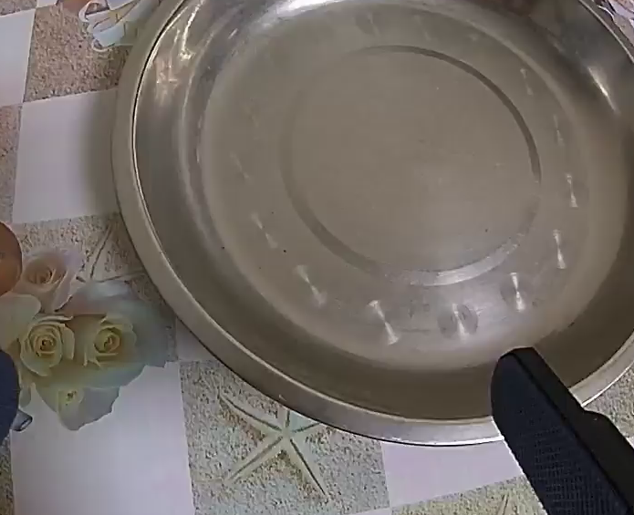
farther from camera (pixel column 4, row 394 vs pixel column 151, row 198)	pixel column 151, row 198
relative depth pixel column 284, row 107 wrt pixel column 350, row 405	6.8 centimeters
camera range to pixel column 250, row 325	18.7 centimeters
farther from lens, pixel column 352, row 76 or pixel column 109, row 396	pixel column 352, row 76
est. distance pixel column 151, row 198 to pixel column 352, row 76	11.0 centimeters
